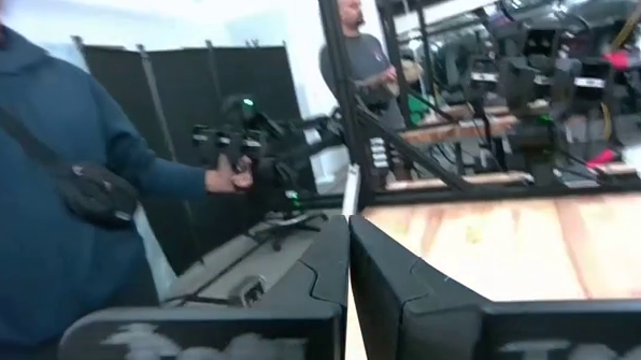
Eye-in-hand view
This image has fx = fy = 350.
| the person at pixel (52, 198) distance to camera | 0.642 metres |
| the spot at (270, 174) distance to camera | 0.934 metres |
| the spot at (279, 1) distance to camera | 3.883 metres |
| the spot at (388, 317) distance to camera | 0.072 metres |
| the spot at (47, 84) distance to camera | 0.688 metres |
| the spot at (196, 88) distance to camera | 2.973 metres |
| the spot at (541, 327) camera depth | 0.036 metres |
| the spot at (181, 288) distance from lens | 2.772 metres |
